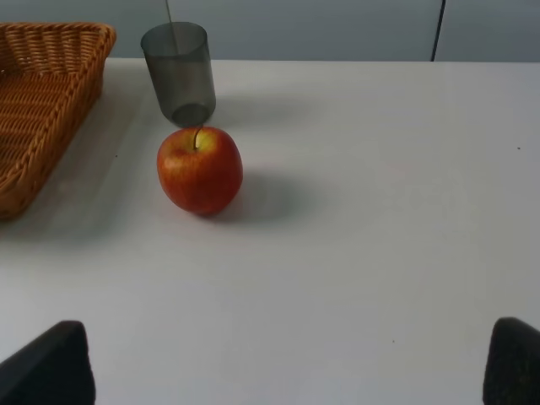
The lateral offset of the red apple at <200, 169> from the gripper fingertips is 6 centimetres to the left.
